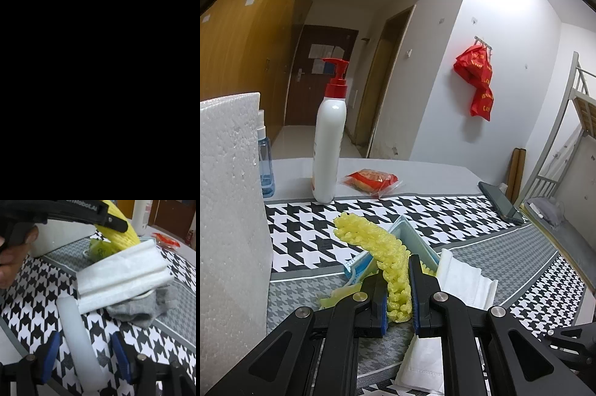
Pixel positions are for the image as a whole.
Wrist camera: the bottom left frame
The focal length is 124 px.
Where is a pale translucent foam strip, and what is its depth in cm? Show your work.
Position in the image: (79, 340)
Endpoints: (69, 349), (90, 340)
Apparent size = √((90 - 69)² + (349 - 340)²) = 23 px
Real size ≈ 2.3 cm
Depth = focal length × real size / apparent size = 124 × 2.3 / 23 = 12.4 cm
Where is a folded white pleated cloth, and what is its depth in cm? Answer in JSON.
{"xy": [123, 275], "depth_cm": 12.7}
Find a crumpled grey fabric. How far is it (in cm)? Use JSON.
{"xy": [144, 310], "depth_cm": 11.7}
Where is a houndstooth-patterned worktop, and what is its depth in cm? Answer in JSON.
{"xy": [176, 356], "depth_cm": 10.7}
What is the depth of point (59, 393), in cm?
9.2
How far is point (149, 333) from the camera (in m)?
0.128
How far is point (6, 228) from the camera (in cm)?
7.9
